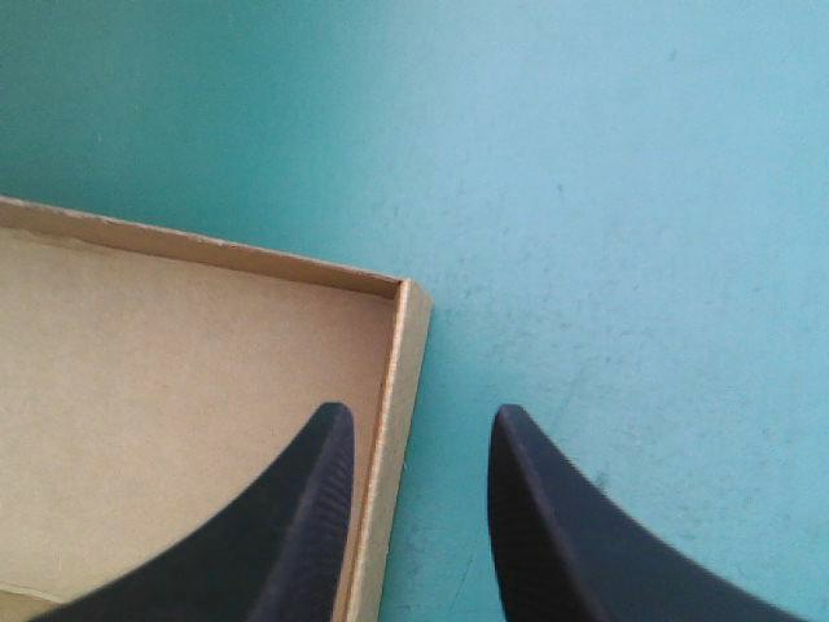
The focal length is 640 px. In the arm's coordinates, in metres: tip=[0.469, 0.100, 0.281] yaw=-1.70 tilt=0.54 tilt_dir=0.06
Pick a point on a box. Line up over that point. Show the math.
Box: at (196, 388)
Going straight down, the gripper lands at: (456, 410)
Offset right in the image ≈ -0.133 m
Offset up in the image ≈ 0.009 m
Image right, in the arm's axes = (cos(yaw), sin(yaw)) = (cos(-1.70), sin(-1.70)) = (-0.129, -0.992)
Image up, in the arm's axes = (-sin(yaw), cos(yaw)) = (0.992, -0.129)
Move = offset right × image right + offset up × image up = -0.133 × (-0.129, -0.992) + 0.009 × (0.992, -0.129) = (0.026, 0.131) m
Target = tip + move = (0.469, 0.100) + (0.026, 0.131) = (0.495, 0.231) m
Length of the move = √(0.026² + 0.131²) = 0.134 m
Lined up before moving (within 0.02 m)? 0.134 ≥ 0.02, so no
